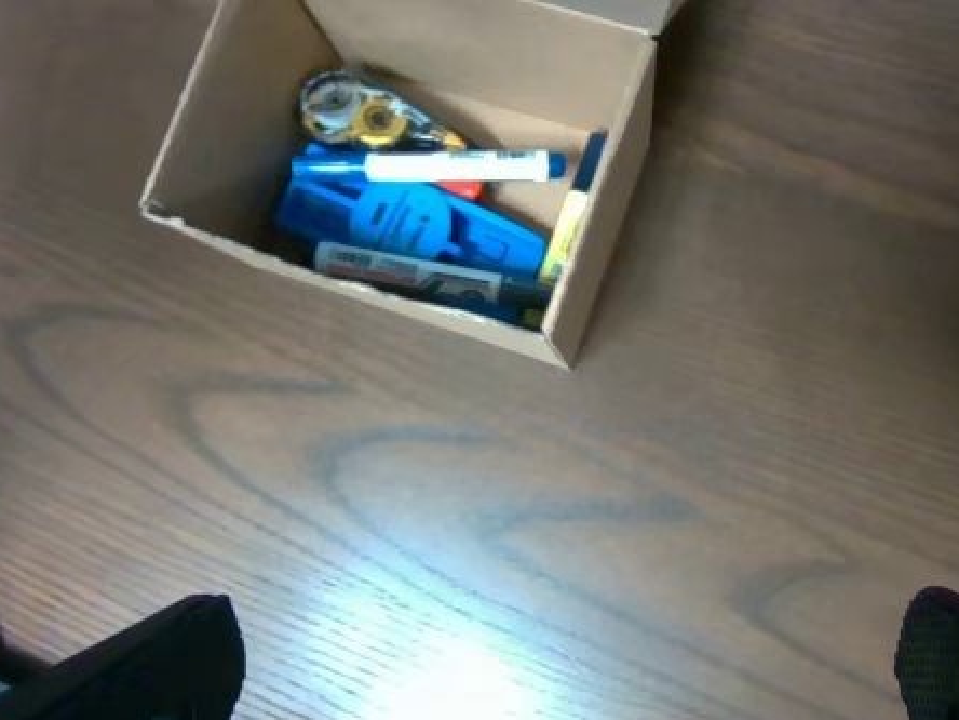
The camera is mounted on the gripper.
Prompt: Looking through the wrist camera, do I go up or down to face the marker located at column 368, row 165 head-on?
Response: Up

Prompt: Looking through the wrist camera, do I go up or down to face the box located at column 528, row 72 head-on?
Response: Up

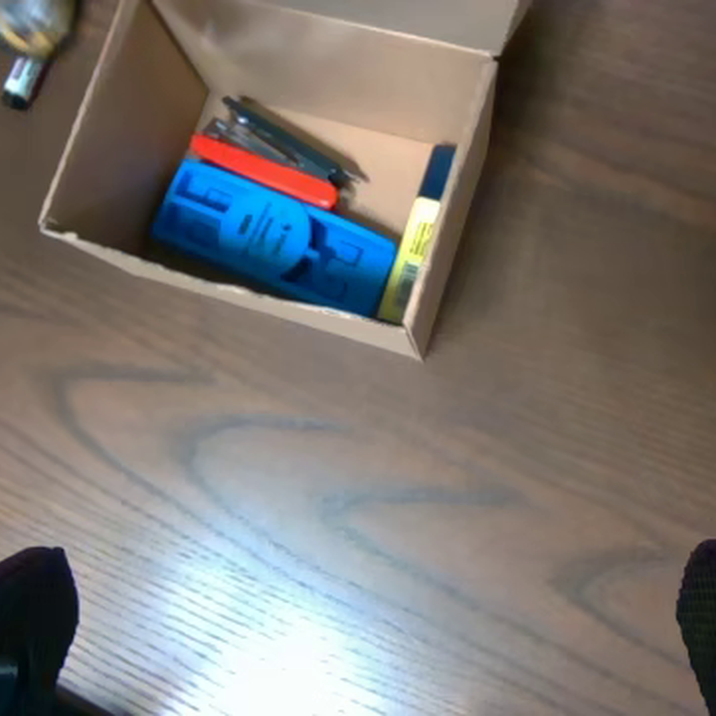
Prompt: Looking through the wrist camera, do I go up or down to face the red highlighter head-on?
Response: Up

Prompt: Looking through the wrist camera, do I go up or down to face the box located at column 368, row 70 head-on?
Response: Up

